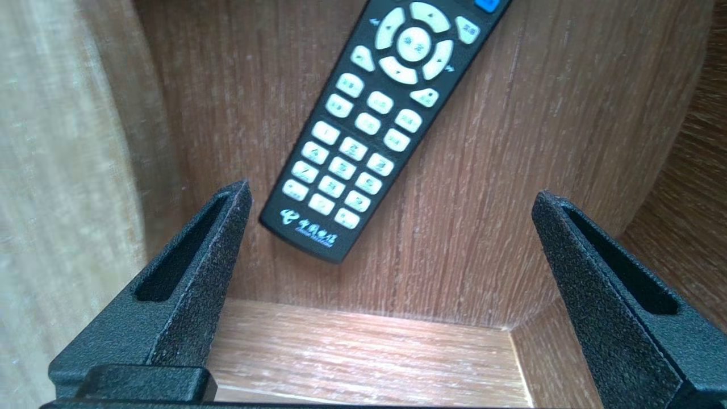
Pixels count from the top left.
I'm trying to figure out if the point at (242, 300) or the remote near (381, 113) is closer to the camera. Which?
the remote near (381, 113)
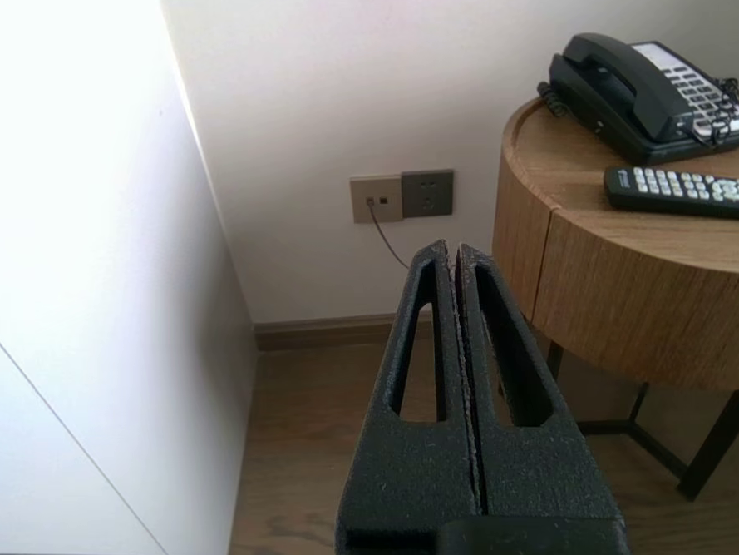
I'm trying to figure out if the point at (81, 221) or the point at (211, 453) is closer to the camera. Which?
the point at (81, 221)
